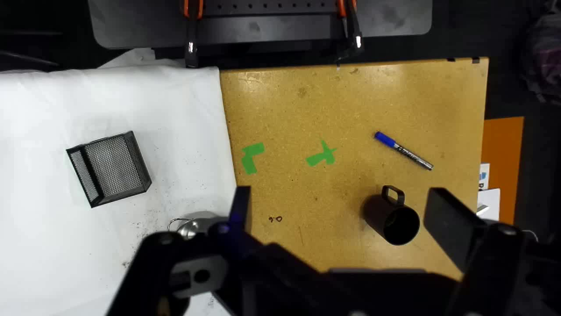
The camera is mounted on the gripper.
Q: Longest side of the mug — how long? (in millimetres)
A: Somewhere around 118 mm.
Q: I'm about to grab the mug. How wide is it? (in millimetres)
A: It measures about 84 mm.
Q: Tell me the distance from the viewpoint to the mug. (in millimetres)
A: The camera is 671 mm from the mug.
